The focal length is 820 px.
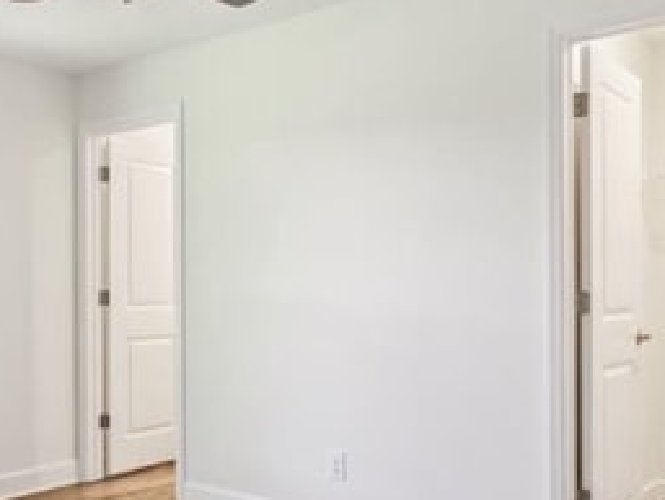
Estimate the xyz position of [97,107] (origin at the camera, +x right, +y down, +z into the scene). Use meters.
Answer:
(-1.37, -0.82, 4.65)

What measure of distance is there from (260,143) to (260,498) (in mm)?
1731

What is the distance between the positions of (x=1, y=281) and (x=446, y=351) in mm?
2409

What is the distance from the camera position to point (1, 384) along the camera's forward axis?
423 centimetres

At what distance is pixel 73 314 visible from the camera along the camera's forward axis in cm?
471

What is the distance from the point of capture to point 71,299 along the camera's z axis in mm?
4700

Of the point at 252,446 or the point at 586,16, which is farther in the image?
the point at 252,446

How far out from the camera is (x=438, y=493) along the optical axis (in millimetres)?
3445

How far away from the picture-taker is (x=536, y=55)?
3327 mm

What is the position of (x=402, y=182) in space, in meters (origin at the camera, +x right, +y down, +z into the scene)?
(0.27, -0.28, 3.60)

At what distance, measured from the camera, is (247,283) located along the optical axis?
4055mm

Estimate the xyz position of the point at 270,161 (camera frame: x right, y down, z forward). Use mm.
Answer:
(-314, -416, 3980)

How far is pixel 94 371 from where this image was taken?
470cm

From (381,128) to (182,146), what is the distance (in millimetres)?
1167

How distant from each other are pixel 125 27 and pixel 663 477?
3.61 meters

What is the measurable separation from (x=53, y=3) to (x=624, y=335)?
283 cm

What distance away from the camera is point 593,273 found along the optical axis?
338 cm

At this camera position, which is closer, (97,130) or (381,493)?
(381,493)

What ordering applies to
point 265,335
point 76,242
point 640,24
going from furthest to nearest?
1. point 76,242
2. point 265,335
3. point 640,24

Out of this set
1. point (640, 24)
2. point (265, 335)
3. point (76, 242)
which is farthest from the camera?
point (76, 242)

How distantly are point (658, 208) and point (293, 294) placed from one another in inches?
81.7

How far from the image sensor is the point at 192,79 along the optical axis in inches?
168

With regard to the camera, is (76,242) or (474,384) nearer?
(474,384)
